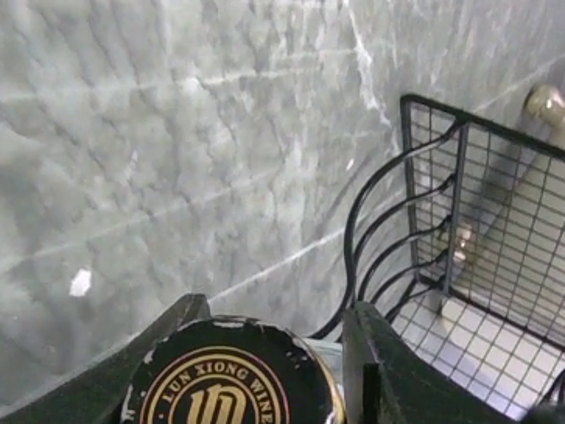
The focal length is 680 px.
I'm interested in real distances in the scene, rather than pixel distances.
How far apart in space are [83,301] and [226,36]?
0.233 ft

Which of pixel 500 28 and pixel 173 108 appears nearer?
pixel 173 108

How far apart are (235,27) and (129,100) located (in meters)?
0.04

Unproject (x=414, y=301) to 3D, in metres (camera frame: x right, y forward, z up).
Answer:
(0.088, 0.446, -0.060)

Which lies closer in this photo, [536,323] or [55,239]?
[55,239]

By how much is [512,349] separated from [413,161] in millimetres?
240

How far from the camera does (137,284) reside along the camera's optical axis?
0.18 metres

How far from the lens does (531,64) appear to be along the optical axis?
0.45m

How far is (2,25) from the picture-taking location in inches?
4.38

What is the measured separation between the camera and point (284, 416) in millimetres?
88

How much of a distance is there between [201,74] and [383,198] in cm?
16.8

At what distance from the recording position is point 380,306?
15.43 inches

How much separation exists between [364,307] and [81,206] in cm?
6.4

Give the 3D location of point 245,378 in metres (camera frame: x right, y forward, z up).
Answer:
(-0.005, 0.091, -0.022)

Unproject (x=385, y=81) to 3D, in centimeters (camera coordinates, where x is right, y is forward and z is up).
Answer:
(3.8, 25.2, 4.8)

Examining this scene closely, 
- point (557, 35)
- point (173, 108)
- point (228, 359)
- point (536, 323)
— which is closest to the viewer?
point (228, 359)

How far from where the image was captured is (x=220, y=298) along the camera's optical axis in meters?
0.22

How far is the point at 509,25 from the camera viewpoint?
0.36m

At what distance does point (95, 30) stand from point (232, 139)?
6.1cm

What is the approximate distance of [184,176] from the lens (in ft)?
0.57

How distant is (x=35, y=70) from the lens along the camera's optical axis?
0.394 ft

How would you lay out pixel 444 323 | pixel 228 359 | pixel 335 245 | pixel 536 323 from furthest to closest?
pixel 444 323 > pixel 536 323 > pixel 335 245 > pixel 228 359

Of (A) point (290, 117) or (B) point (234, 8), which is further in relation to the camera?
(A) point (290, 117)
